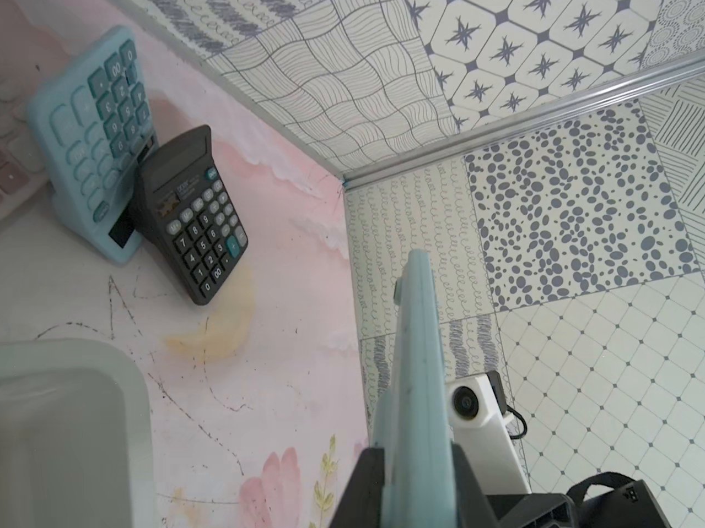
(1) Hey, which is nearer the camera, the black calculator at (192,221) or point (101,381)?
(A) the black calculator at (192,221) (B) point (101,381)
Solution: (B) point (101,381)
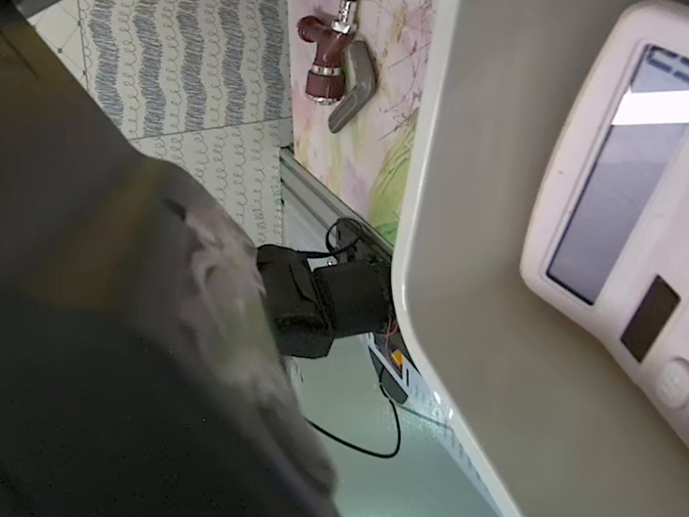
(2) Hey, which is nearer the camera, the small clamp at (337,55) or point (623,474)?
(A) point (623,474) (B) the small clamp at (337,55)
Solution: (A) point (623,474)
